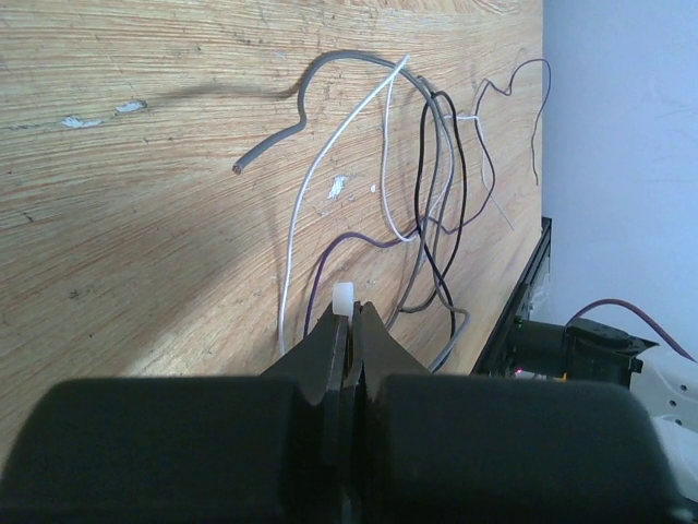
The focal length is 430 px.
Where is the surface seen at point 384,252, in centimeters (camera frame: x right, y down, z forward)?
(2.1, -0.6, 25.7)

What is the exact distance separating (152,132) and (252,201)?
46 millimetres

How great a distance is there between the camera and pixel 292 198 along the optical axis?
18.5 centimetres

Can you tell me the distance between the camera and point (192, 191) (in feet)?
0.47

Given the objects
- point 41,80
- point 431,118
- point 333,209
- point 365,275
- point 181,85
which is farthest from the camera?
point 431,118

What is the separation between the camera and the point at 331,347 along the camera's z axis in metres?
0.10

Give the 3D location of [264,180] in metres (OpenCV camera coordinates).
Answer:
(-0.034, -0.033, 0.169)

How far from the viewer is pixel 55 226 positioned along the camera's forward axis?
10.9 cm

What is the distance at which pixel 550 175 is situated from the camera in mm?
715

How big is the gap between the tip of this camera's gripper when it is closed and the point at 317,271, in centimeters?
5.6

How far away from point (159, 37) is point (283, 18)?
6.0 cm

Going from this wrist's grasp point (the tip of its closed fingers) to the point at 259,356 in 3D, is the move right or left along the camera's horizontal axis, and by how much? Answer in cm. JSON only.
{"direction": "left", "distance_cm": 3.1}

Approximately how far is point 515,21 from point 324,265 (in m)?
0.40

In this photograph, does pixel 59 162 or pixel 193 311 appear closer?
pixel 59 162

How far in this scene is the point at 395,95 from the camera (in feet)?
0.82

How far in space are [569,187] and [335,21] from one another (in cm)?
63.5

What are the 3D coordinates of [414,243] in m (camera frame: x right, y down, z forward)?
(0.045, -0.013, 0.292)

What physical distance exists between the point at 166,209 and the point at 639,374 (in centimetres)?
45.9

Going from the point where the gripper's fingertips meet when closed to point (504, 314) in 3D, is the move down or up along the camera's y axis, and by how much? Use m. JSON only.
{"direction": "down", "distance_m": 0.046}

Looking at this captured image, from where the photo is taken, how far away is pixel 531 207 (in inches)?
24.03

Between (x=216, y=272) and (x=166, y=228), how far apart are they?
25mm

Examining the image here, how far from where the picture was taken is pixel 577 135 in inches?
26.24

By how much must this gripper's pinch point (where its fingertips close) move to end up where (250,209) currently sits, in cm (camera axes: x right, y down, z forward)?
(-3.2, -3.9, 1.5)

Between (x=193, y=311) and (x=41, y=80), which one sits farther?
(x=193, y=311)

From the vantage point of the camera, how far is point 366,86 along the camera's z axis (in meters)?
0.22

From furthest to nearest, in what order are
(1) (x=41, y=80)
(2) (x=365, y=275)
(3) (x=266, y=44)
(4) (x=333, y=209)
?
1. (2) (x=365, y=275)
2. (4) (x=333, y=209)
3. (3) (x=266, y=44)
4. (1) (x=41, y=80)

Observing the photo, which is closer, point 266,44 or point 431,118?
point 266,44
